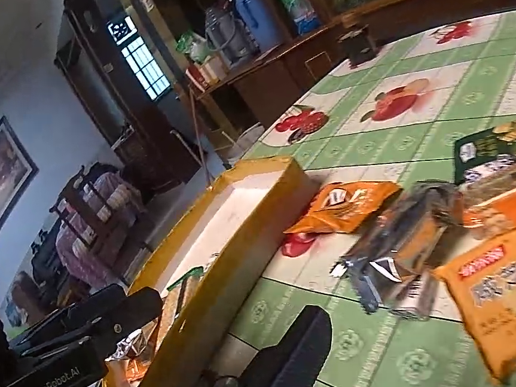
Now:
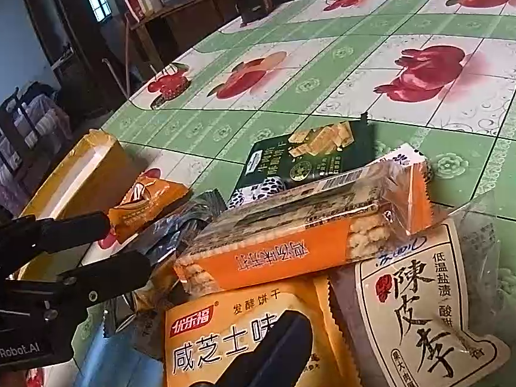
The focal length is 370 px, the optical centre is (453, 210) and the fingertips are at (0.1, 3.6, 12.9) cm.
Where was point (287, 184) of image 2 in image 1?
out of view
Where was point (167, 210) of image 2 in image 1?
[388, 201]
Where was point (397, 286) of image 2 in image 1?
out of view
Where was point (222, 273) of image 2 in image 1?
out of view
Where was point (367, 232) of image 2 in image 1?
out of view
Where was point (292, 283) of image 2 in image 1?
out of view
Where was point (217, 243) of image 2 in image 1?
[508, 188]
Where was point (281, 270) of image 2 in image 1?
out of view
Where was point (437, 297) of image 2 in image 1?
out of view
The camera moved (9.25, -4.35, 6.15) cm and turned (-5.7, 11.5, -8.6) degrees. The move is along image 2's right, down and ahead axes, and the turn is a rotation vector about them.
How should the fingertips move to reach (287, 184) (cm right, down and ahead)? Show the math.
Match in image 1: out of view, so can't triangulate
Depth by eye ≈ 19.4 cm
Right of the camera ≈ -9.5 cm
Down from the camera ≈ -1.5 cm
Offset = (right, down, depth) − fingertips = (-9.5, -1.5, 19.4) − (0.1, 3.6, 12.9) = (-9.6, -5.1, 6.5) cm
Between the fingers? no
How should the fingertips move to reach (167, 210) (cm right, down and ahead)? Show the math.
Match in image 1: (388, 201)
Lens distortion: too large to triangulate
Depth by eye ≈ 19.4 cm
Right of the camera ≈ -19.4 cm
Down from the camera ≈ 0.0 cm
Offset = (right, down, depth) − fingertips = (-19.4, 0.0, 19.4) − (0.1, 3.6, 12.9) = (-19.5, -3.6, 6.5) cm
Between the fingers? no
